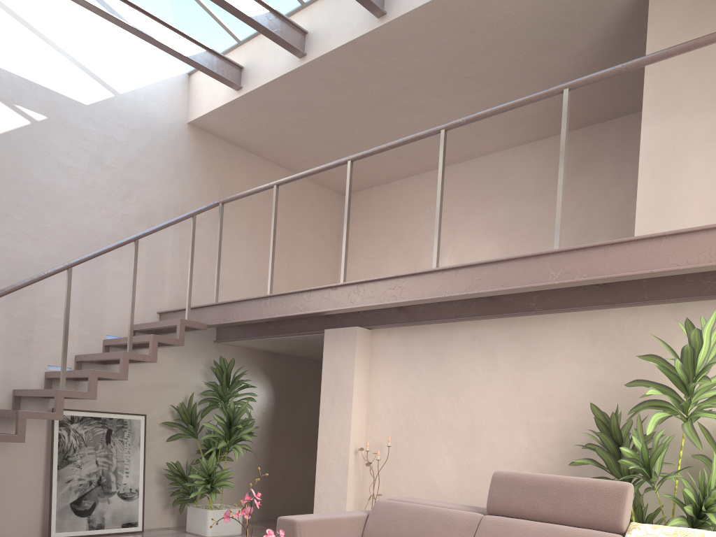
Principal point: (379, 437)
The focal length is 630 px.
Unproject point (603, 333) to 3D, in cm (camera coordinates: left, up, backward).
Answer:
(-148, 69, -418)

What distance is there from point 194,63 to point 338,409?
336 cm

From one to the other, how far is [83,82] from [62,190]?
1.04m

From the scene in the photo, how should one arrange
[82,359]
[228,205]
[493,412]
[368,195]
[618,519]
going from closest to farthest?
[618,519] → [493,412] → [82,359] → [228,205] → [368,195]

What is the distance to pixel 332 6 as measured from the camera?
5.25m

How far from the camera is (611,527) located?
3151mm

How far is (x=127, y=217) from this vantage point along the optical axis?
6.22m

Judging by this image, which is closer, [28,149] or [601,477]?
[601,477]

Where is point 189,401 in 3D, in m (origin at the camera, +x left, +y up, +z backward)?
(1.99, 0.39, -6.64)

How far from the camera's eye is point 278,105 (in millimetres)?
6185

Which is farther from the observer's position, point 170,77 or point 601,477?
point 170,77

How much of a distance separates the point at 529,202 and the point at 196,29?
3.65 meters

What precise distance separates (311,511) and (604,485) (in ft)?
18.0

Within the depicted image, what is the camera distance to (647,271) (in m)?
3.29

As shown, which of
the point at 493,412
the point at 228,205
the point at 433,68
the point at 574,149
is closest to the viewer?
the point at 493,412

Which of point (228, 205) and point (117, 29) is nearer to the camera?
point (117, 29)

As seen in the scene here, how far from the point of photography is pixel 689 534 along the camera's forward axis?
2878mm

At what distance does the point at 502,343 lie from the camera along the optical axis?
15.3 ft

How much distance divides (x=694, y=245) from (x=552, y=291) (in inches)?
51.0

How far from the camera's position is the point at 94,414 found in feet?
19.6

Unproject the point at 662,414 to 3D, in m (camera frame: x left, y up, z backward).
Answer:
(-1.46, 0.12, -3.26)

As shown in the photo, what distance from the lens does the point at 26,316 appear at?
5.58 meters

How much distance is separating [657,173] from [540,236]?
8.05 ft
